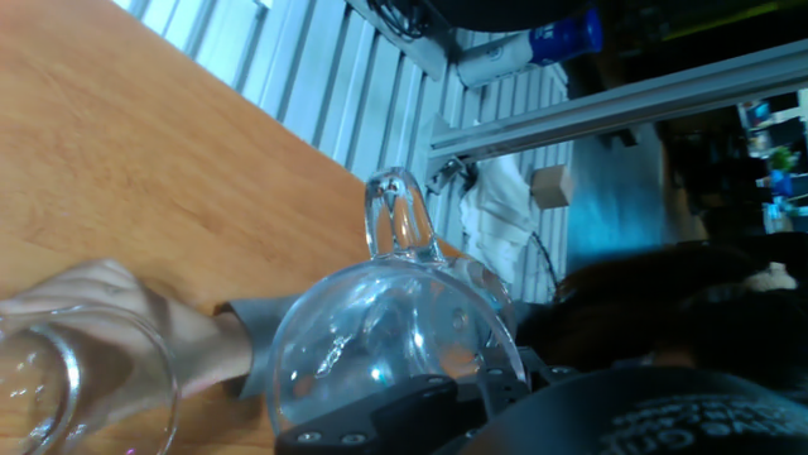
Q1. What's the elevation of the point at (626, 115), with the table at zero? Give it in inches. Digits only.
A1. 9.0

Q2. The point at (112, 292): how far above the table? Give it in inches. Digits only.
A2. 0.7

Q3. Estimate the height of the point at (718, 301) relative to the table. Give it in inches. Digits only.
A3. 11.0

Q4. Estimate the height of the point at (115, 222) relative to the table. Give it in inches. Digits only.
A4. 0.0

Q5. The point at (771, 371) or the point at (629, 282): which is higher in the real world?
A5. point at (771, 371)

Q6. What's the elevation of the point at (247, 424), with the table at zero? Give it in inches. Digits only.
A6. 0.0

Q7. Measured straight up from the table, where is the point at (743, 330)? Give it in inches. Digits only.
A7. 11.8

